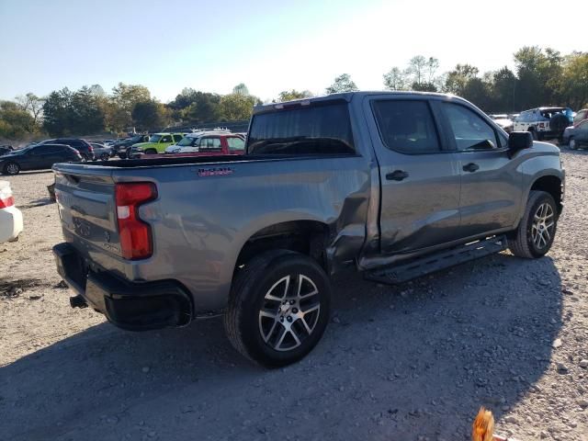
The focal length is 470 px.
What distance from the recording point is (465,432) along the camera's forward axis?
2.61 meters

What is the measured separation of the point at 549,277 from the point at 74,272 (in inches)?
183

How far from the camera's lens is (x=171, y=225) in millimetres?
2812

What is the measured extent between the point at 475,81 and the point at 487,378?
76060 millimetres

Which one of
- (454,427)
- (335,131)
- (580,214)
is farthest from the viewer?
(580,214)

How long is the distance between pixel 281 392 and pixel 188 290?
0.92 m

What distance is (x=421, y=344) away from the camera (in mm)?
3660

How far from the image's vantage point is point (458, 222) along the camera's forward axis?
4531mm

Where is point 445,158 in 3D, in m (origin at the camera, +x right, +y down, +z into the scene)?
(1.40, -0.58, 4.33)

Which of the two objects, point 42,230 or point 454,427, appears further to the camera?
point 42,230

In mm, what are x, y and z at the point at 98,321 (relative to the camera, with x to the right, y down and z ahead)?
(-1846, 951, 4406)

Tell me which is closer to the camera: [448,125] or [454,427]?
[454,427]

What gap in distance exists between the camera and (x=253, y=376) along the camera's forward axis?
333 centimetres

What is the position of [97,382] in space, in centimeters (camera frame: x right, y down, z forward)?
(-140, 116, 332)

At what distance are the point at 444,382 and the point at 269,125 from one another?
9.54ft

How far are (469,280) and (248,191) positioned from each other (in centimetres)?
305

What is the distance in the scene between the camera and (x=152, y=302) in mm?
2861

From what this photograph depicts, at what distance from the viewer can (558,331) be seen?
3.76 meters

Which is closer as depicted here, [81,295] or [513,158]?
[81,295]

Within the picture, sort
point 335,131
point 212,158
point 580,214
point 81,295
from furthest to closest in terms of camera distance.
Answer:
point 580,214 → point 212,158 → point 335,131 → point 81,295

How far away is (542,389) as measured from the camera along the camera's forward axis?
299 centimetres

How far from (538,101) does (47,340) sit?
74047mm

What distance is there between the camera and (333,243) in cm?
363
